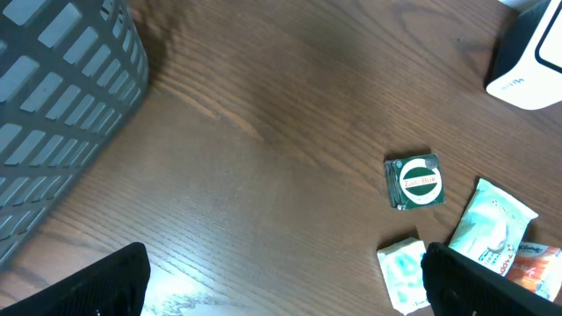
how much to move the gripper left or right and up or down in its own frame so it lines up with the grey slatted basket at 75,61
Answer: Left by 13.3 centimetres, up by 4.9 centimetres
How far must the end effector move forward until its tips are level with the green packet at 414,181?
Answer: 22.7 centimetres
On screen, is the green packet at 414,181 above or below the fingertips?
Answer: Above
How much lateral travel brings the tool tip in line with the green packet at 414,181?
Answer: Right by 16.0 centimetres
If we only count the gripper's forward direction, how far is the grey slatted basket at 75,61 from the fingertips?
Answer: 12.0 centimetres
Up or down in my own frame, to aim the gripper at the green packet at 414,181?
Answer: Down
